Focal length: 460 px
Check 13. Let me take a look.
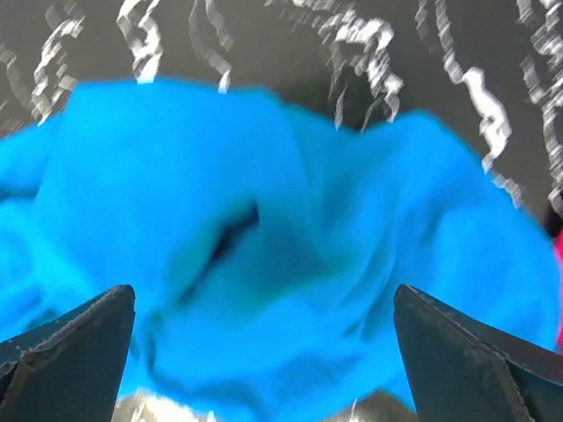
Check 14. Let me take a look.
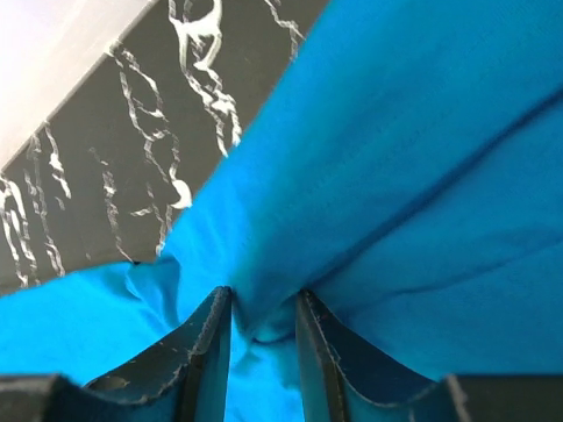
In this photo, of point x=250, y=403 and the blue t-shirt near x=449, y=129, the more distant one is point x=250, y=403.
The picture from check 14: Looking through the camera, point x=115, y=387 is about 2.7 in away.
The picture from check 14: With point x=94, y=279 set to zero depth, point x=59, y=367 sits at 1.9 in.
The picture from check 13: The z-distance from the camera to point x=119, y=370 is 5.2 in.
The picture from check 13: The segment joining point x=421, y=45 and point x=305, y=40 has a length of 2.7 in.
